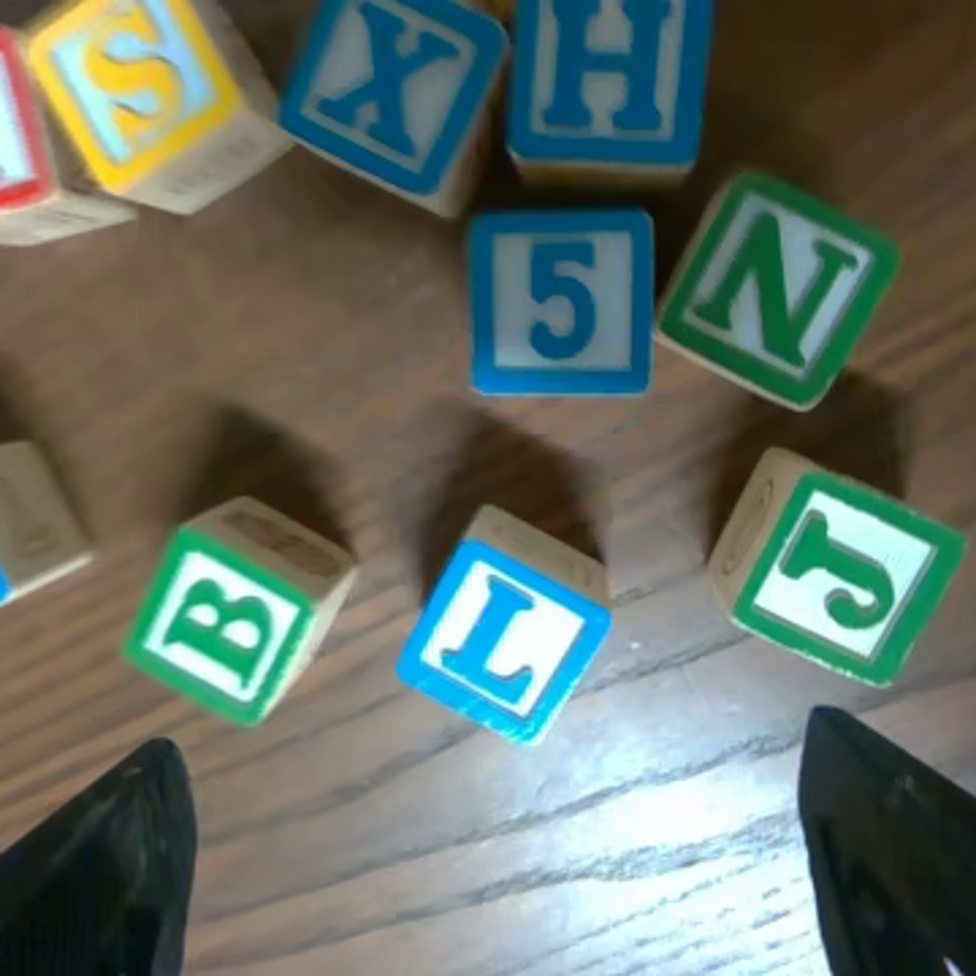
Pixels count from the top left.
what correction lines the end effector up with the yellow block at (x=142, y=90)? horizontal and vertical 0.057 metres left; 0.070 metres up
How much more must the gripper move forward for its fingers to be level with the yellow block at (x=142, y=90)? 0.091 metres
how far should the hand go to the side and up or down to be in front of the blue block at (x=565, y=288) 0.015 metres right; 0.040 metres up
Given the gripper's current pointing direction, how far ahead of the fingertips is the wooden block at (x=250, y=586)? 0.067 metres
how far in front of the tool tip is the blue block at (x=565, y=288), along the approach 0.074 metres
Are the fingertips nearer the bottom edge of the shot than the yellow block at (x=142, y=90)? yes
